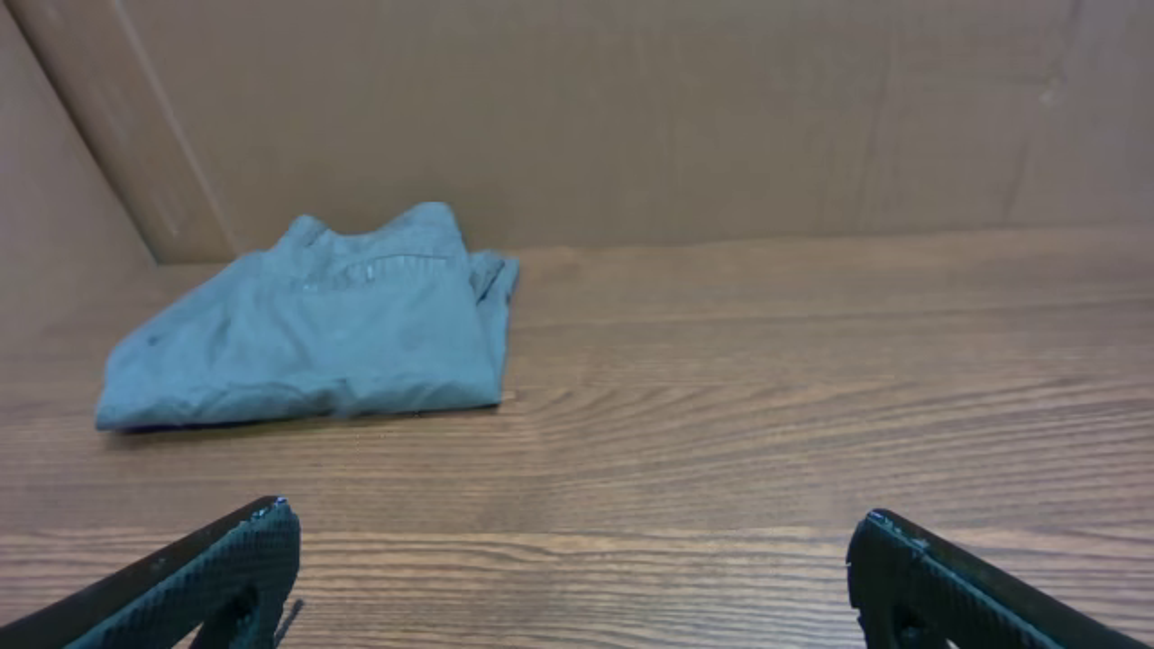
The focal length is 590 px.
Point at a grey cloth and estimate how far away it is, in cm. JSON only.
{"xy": [347, 325], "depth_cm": 43.2}
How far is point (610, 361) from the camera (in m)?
0.43
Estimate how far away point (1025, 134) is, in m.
0.53
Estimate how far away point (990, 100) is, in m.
0.52
